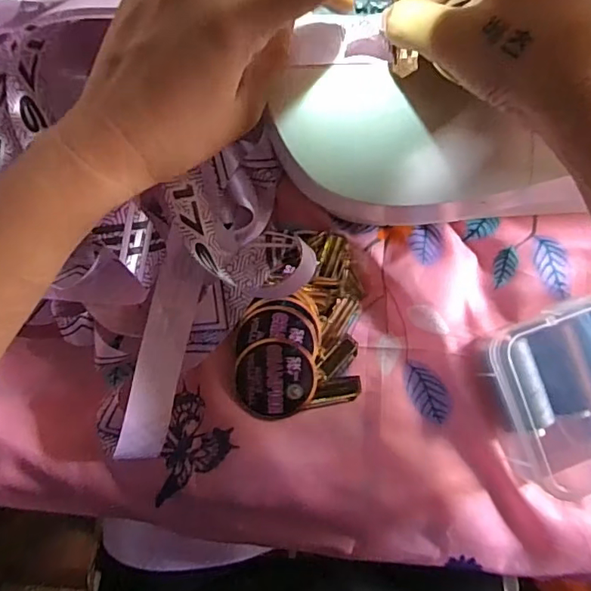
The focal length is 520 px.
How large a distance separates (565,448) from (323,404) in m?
0.173

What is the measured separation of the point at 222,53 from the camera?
7.91 inches

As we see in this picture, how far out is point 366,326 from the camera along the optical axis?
33.2cm

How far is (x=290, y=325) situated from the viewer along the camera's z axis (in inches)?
12.42

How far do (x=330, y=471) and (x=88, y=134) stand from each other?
228 mm

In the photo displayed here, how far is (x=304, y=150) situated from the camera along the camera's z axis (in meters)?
0.263

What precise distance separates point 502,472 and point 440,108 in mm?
220

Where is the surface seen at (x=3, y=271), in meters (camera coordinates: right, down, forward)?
(-0.116, -0.009, 0.206)

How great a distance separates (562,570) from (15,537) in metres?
0.945

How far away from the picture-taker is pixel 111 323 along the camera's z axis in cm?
30.1

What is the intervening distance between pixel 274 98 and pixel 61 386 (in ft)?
0.680

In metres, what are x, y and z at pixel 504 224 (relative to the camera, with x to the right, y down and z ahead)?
(0.139, -0.047, 0.344)

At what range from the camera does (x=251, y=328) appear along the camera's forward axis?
1.032 feet

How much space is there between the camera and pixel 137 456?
0.944ft

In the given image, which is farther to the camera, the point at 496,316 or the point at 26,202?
the point at 496,316

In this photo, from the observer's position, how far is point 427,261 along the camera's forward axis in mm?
330

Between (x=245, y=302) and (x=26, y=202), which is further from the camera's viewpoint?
(x=245, y=302)

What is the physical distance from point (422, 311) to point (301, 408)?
0.315ft

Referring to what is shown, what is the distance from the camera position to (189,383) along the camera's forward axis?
1.040 ft

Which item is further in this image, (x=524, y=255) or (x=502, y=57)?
(x=524, y=255)

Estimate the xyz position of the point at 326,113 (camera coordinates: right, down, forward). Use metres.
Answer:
(0.016, -0.092, 0.264)

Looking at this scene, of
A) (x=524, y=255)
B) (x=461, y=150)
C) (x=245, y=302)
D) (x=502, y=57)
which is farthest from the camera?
(x=524, y=255)

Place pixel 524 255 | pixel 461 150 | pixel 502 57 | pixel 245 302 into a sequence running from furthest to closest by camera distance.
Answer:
pixel 524 255
pixel 245 302
pixel 461 150
pixel 502 57
